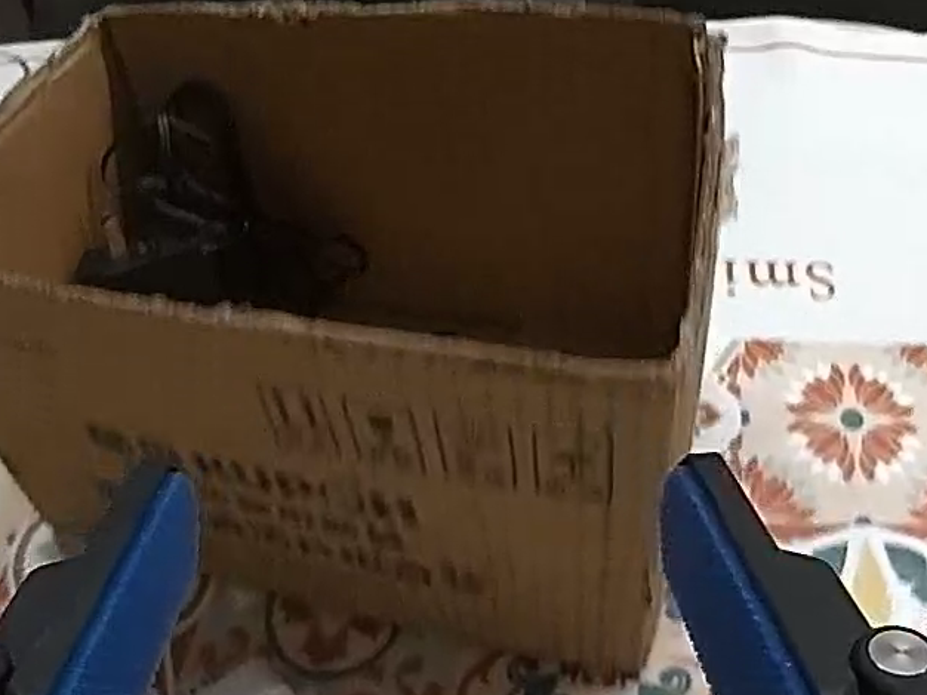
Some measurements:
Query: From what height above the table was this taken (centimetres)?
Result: 27.8 centimeters.
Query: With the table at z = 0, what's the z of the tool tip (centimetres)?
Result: 16.9 centimeters.
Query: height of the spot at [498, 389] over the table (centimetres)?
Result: 14.2 centimeters.
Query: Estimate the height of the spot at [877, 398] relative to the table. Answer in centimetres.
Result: 0.0 centimeters.
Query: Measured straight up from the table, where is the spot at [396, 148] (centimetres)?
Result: 9.6 centimeters.
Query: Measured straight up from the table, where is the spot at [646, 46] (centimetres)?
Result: 14.2 centimeters.
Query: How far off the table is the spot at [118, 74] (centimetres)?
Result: 12.7 centimeters.
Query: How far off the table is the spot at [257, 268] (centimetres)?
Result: 6.1 centimeters.
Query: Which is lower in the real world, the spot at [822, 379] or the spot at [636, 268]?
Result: The spot at [822, 379].
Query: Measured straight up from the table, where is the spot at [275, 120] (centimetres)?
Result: 10.5 centimeters.
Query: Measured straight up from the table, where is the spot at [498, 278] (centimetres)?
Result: 3.7 centimeters.
